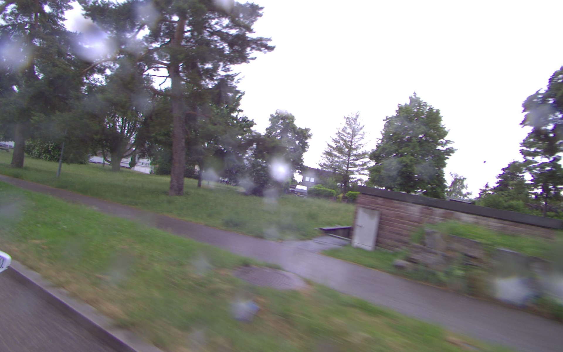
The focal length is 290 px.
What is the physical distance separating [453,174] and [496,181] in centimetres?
1118

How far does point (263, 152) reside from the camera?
1195 cm

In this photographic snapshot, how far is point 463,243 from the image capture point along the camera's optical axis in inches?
216

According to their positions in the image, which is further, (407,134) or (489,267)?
(407,134)

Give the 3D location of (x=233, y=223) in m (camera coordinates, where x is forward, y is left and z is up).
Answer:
(8.89, 1.51, -1.16)

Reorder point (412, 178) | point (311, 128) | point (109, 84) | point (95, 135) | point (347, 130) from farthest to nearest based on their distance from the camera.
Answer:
point (347, 130) → point (311, 128) → point (412, 178) → point (95, 135) → point (109, 84)

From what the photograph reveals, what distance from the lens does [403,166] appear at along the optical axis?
2246cm

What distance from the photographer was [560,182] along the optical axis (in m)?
18.4

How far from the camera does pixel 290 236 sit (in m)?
8.42

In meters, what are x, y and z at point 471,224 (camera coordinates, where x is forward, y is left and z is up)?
(6.44, -4.19, -0.87)

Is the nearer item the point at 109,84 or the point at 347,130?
the point at 109,84

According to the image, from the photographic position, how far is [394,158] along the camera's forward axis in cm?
2408

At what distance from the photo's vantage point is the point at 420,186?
74.4 feet

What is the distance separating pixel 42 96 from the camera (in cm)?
1293

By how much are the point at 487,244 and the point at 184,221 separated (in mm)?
7833

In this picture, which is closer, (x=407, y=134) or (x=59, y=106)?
(x=59, y=106)

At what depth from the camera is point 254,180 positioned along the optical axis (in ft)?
85.1

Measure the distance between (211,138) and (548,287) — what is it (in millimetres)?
10780

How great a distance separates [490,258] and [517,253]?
1.32ft

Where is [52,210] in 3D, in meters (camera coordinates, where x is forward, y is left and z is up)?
(7.28, 5.79, -0.64)

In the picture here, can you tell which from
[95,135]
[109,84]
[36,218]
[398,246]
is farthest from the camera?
[95,135]

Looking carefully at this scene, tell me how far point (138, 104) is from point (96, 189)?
13.6 feet

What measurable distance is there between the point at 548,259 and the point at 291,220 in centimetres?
730
